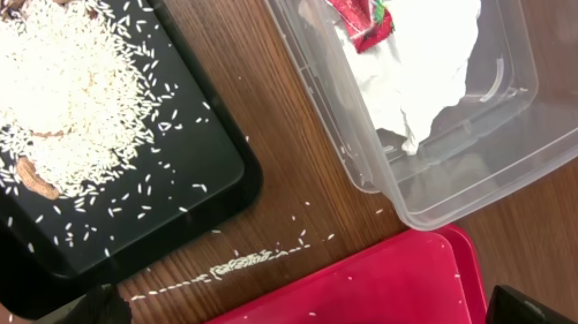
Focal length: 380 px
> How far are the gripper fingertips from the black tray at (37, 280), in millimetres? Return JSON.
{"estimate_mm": 262}
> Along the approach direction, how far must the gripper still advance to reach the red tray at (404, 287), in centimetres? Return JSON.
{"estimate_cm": 19.8}
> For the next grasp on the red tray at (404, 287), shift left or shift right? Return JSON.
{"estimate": "right"}
